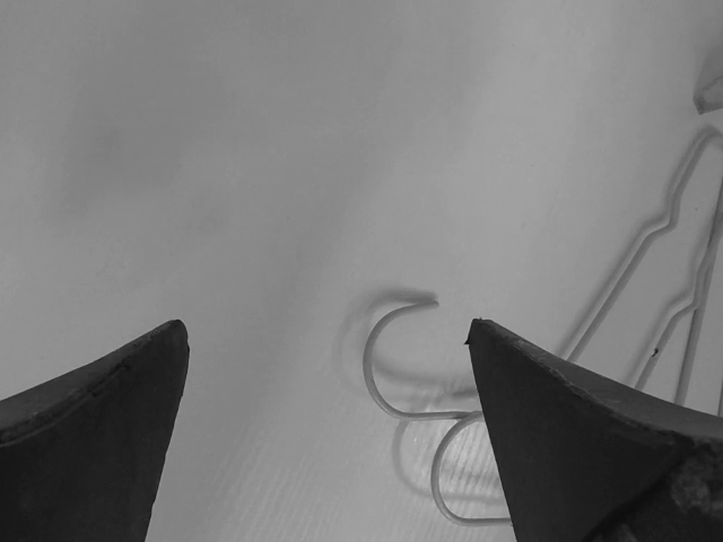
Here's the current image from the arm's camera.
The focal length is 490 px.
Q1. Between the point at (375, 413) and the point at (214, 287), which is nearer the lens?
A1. The point at (214, 287)

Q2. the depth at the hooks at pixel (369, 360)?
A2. About 22.7 centimetres

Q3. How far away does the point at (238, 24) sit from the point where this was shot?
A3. About 20.1 centimetres

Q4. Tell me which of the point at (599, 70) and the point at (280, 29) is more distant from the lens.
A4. The point at (599, 70)

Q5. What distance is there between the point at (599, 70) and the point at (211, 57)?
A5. About 21.3 centimetres

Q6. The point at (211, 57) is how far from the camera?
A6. About 19.7 centimetres

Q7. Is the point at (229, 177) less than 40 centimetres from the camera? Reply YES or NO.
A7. YES

